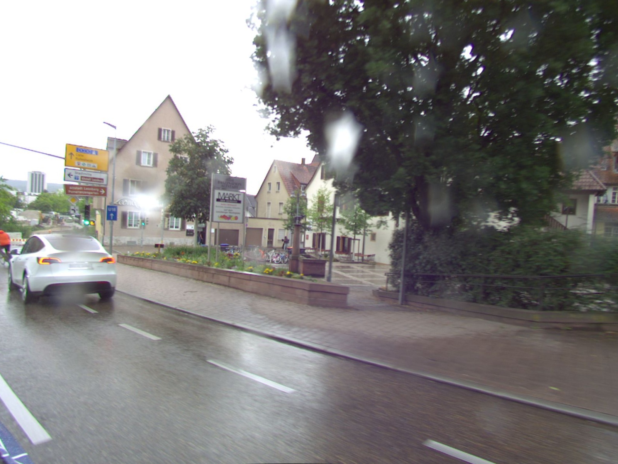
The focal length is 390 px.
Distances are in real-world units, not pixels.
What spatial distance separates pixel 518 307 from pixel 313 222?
28875mm

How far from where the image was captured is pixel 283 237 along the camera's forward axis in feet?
160

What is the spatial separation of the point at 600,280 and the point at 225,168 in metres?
17.4

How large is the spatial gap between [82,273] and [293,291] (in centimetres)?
456

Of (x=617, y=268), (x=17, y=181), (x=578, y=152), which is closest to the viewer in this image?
(x=617, y=268)

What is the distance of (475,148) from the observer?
25.5 feet

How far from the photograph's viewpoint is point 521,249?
736 centimetres

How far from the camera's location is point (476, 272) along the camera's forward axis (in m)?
8.57

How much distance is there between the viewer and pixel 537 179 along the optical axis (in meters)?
7.85

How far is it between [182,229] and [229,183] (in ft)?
95.0

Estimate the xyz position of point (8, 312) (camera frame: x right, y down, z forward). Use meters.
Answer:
(-6.26, 1.62, 7.77)

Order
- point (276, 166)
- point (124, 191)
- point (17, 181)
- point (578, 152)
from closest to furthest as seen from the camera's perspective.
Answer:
point (578, 152) → point (17, 181) → point (124, 191) → point (276, 166)

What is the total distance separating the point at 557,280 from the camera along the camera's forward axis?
6890 mm

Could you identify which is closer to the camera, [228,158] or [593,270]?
[593,270]

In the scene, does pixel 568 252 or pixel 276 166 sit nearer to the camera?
pixel 568 252

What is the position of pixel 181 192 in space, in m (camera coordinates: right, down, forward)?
(-6.47, -1.95, 19.28)

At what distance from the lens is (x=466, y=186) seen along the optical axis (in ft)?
25.6

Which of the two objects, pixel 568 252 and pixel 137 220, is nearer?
pixel 568 252

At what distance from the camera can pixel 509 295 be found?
307 inches

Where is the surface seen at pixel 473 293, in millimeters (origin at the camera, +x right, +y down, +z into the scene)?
(3561, 1300, 8523)

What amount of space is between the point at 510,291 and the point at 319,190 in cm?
2804

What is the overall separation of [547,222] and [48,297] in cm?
1008

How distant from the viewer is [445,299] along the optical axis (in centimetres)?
1010
